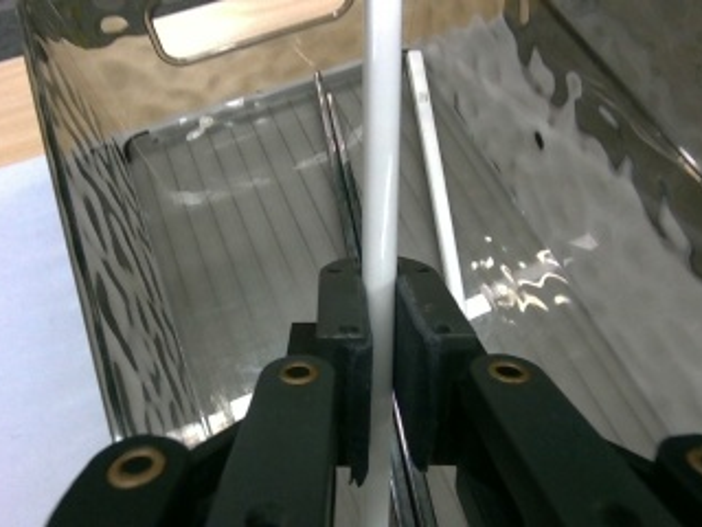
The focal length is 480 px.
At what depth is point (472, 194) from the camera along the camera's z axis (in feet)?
0.68

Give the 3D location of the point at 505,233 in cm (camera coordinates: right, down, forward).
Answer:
(6.4, -1.2, 19.9)

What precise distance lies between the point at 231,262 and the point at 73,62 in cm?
9.4

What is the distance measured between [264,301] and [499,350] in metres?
0.09

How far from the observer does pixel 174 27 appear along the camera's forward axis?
183 mm

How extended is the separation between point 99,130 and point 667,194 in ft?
0.64

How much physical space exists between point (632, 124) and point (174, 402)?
15.1 cm

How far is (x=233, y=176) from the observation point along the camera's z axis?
0.684 feet

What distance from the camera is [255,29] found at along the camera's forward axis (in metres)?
0.20

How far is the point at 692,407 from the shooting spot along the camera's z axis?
15.4 cm

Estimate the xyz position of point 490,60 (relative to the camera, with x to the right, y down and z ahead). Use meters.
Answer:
(0.054, -0.079, 0.187)

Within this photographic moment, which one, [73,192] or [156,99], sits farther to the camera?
[156,99]

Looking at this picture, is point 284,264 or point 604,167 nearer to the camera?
point 604,167

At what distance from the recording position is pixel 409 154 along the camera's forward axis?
21.5 centimetres

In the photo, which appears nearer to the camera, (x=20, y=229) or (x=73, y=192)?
(x=73, y=192)

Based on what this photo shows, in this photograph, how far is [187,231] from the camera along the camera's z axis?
19.7 cm

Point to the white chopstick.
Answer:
(382, 165)

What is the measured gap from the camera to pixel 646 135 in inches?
5.26
